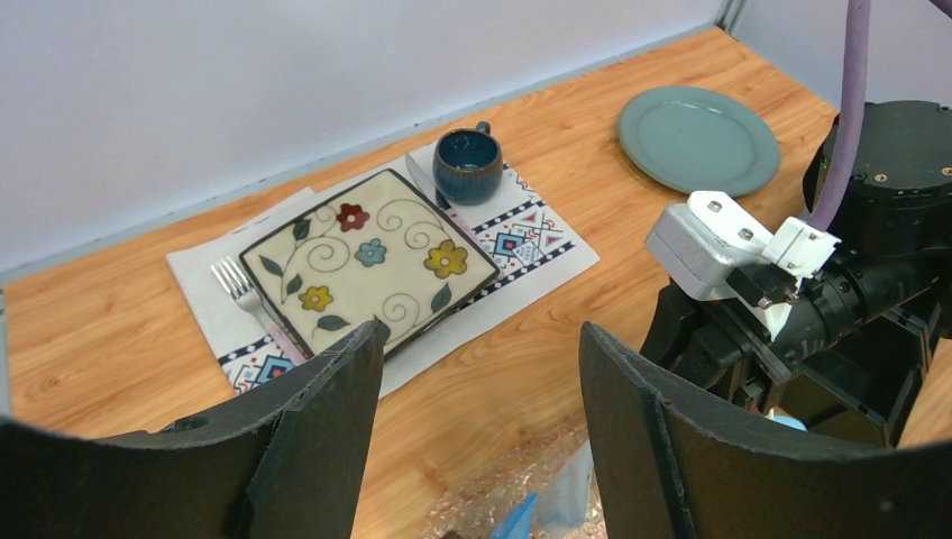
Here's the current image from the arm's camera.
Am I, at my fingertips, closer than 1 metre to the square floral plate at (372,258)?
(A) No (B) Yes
B
